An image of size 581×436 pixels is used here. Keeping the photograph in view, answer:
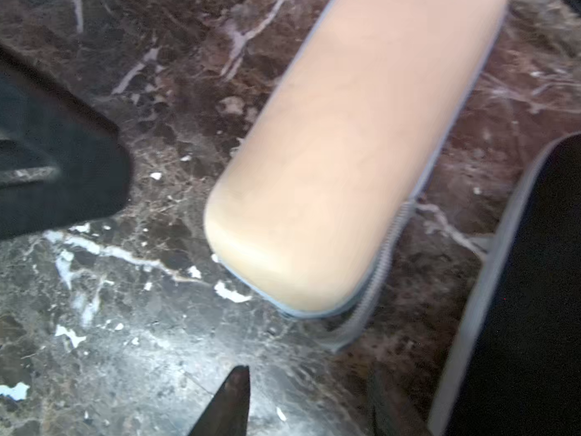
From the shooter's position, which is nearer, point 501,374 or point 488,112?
point 501,374

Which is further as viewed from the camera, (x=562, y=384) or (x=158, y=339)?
(x=158, y=339)

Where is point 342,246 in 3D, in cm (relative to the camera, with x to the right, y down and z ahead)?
(1.9, 1.0, 10.2)

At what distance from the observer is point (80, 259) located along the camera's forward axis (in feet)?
0.550

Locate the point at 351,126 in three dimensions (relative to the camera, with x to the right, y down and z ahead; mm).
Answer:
(24, -33, 109)

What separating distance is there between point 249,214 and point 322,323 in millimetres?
69

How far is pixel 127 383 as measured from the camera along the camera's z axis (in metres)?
0.151

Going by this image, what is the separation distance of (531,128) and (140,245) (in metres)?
0.224

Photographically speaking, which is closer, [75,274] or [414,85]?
[414,85]

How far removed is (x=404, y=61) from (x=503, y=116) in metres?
0.079

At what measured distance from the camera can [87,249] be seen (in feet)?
0.552

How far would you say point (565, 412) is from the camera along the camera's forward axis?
84mm

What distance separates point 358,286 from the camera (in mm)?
103

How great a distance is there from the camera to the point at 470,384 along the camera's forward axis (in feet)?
0.325

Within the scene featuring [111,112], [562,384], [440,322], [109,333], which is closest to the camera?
[562,384]

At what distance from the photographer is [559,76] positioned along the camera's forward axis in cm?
14.6

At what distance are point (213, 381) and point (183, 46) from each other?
18.8cm

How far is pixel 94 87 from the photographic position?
0.188 metres

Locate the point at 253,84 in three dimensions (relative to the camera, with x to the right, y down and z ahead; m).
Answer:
(-0.022, -0.076, 0.172)

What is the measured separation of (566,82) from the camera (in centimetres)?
14.5

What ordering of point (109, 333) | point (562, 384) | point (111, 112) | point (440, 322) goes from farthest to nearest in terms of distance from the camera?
point (111, 112)
point (109, 333)
point (440, 322)
point (562, 384)

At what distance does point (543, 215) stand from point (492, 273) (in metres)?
0.028
